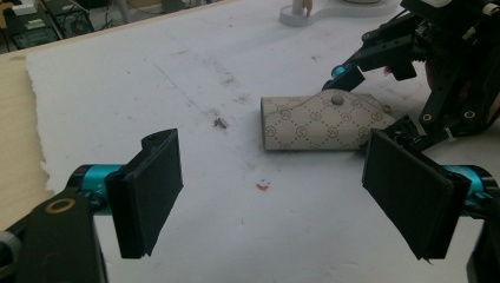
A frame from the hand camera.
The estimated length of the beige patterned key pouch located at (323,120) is 10.5 centimeters.
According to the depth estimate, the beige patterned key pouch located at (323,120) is 20.3 centimeters from the camera.
